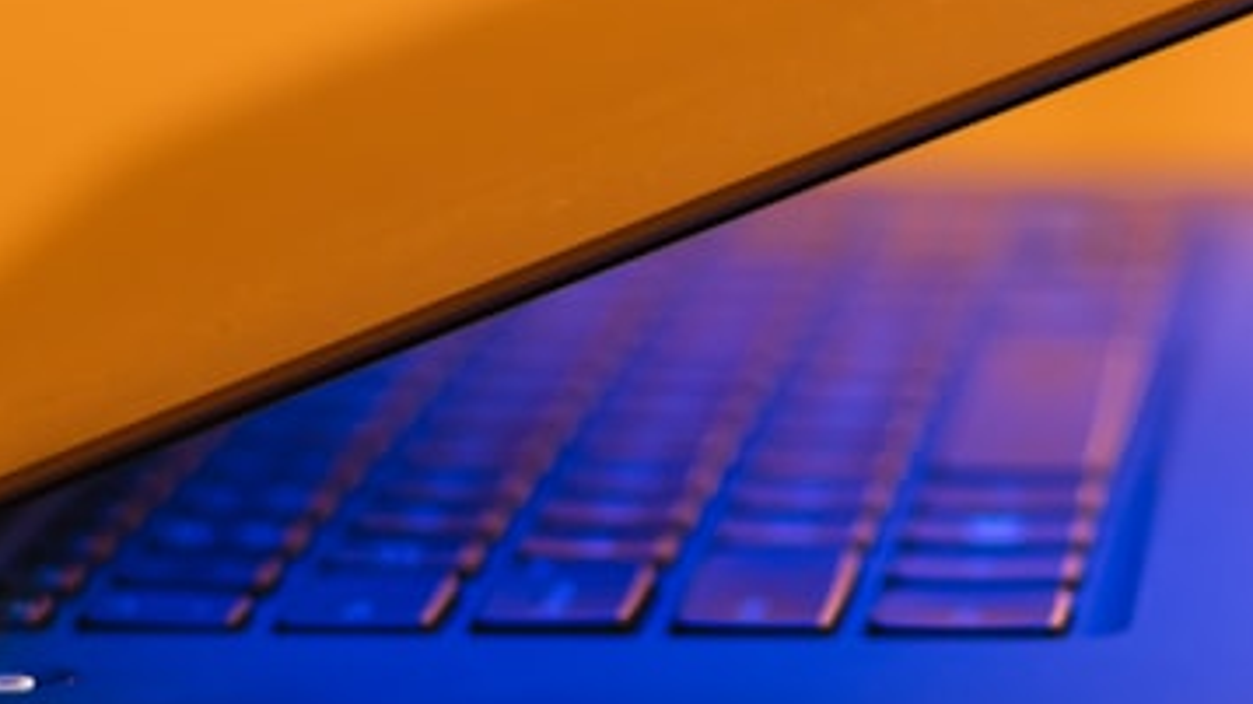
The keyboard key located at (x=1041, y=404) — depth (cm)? 53.6cm
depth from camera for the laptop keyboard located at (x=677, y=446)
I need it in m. 0.523m
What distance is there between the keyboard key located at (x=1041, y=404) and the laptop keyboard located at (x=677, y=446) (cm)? 3.9cm
